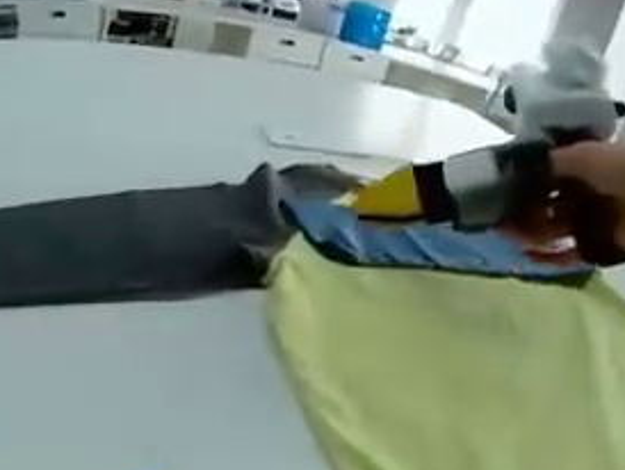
Prompt: How far away does the spot at (329, 432) sit from the point where this was shot? Measure in inches. Just the number.
Response: 8.0

Prompt: The spot at (528, 382) and the spot at (204, 254): which is further from the camera?
Response: spot at (204, 254)

Prompt: What distance separates the spot at (19, 142) from the spot at (402, 263)? Measure in inches. Just the number.
Response: 15.3

Prompt: How far back from the lens is the spot at (197, 74)? Measure in inches. Just the number.
Response: 31.6

Prompt: Please tell me the depth of the spot at (402, 263) as seen from the camera. Measure in inches. Just the number.
Response: 14.0

Prompt: please estimate depth for the spot at (19, 142)
Measure in inches. Just the number.
Response: 16.2

Prompt: In this picture, how far from the camera is the spot at (370, 268)? Measure in inches. Just the number.
Response: 13.6

Prompt: Please give distance of the spot at (204, 254) from the spot at (370, 268). Measure in inches. Just the number.
Response: 4.7

